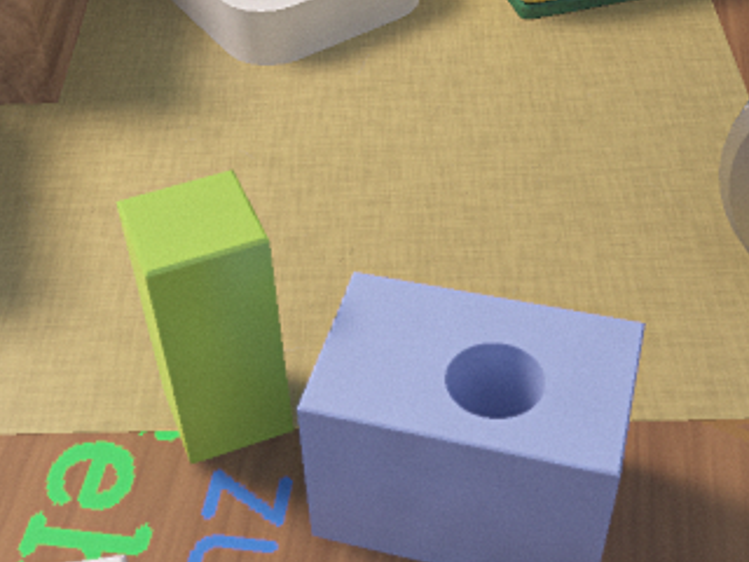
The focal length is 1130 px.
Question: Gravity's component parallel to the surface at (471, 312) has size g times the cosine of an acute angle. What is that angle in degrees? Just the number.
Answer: 90

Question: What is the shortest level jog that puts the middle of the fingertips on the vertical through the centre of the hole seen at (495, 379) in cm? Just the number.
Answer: 9.7

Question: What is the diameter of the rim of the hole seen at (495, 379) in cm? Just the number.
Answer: 2.0

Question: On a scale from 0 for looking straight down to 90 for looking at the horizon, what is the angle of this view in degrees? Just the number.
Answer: 45

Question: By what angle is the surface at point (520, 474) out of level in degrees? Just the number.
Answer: 90

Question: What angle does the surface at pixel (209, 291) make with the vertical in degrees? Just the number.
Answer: 0

